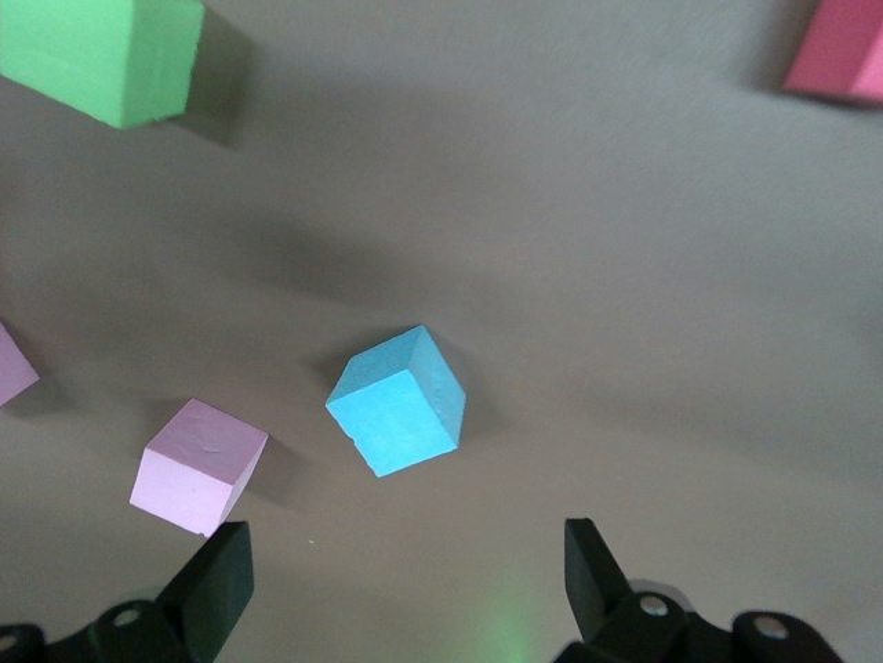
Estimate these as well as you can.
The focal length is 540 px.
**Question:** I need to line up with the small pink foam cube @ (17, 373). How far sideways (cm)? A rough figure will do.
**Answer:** 30 centimeters left

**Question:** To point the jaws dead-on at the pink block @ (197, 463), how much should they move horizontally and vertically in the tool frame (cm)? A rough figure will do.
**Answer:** 15 centimeters left / 5 centimeters down

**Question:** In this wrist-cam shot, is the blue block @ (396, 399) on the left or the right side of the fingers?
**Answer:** Left

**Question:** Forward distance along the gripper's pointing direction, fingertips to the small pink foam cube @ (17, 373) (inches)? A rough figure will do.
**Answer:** ~9 inches

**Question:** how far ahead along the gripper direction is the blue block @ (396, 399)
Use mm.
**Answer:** ~145 millimeters

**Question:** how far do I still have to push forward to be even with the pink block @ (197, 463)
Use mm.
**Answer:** ~190 millimeters

